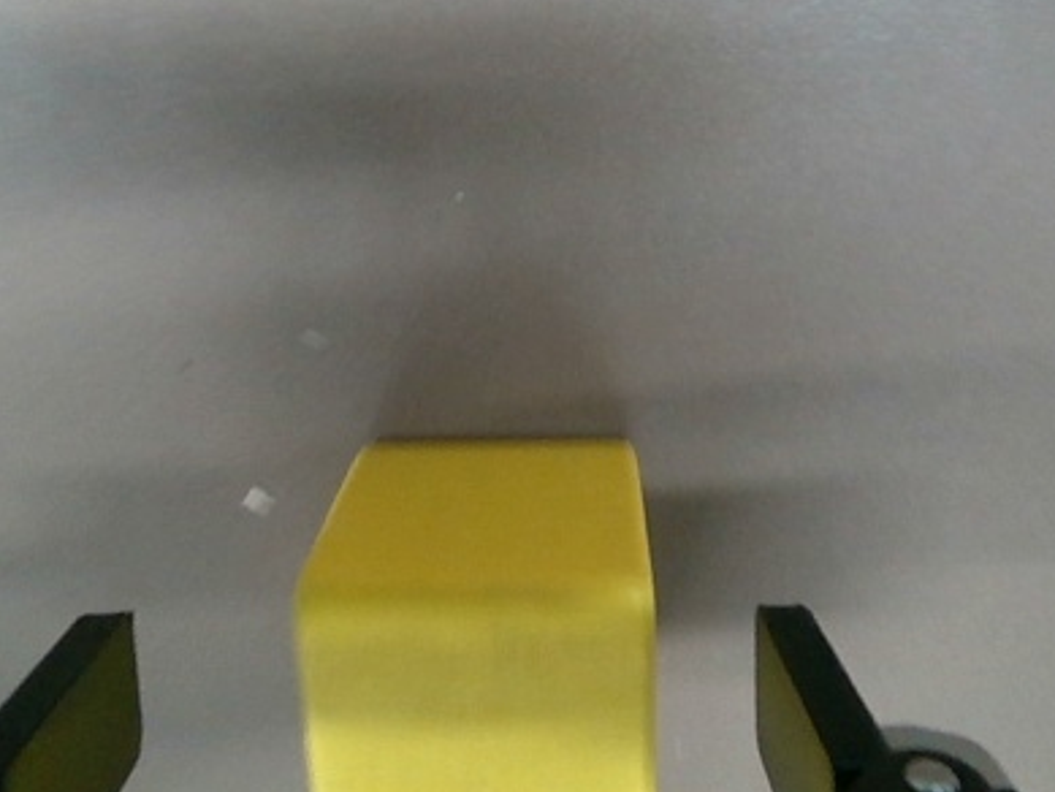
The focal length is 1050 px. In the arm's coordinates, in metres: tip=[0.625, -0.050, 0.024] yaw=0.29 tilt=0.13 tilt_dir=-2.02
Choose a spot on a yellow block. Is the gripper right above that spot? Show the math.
Yellow block: pixel (475, 587)
Where the gripper would land: (447, 627)
Error right in the image ~ 0.006 m
Error up in the image ~ 0.015 m
Image right, in the arm's axes = (cos(yaw), sin(yaw)) = (cos(0.29), sin(0.29)) = (0.958, 0.286)
Image up, in the arm's axes = (-sin(yaw), cos(yaw)) = (-0.286, 0.958)
Move = error right * image right + error up * image up = 0.006 * (0.958, 0.286) + 0.015 * (-0.286, 0.958) = (0.001, 0.016) m
Target = tip + move = (0.625, -0.050) + (0.001, 0.016) = (0.626, -0.034) m
Length of the move = sqrt(0.001**2 + 0.016**2) = 0.016 m
Lined up (within 0.02 m)? 0.016 < 0.02, so yes
